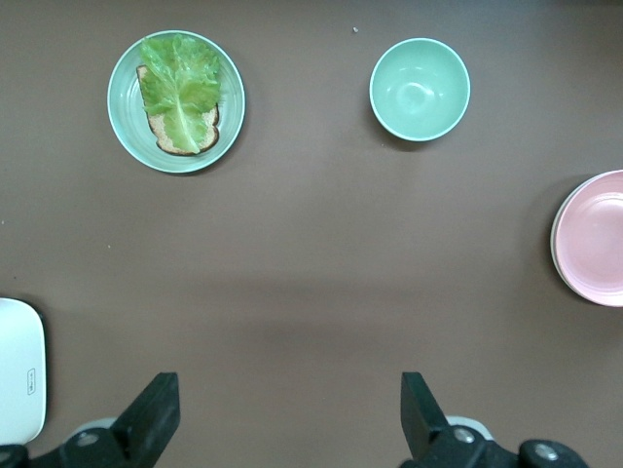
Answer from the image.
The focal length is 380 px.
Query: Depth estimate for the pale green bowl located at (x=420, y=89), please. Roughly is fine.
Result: 54 cm
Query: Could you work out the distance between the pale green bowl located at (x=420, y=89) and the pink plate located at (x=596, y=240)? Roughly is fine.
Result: 34 cm
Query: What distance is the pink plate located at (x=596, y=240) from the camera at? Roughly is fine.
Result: 55 cm
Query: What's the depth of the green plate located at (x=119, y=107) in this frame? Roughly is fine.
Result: 55 cm
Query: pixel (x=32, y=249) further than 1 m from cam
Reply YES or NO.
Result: NO
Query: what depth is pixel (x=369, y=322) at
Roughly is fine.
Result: 58 cm
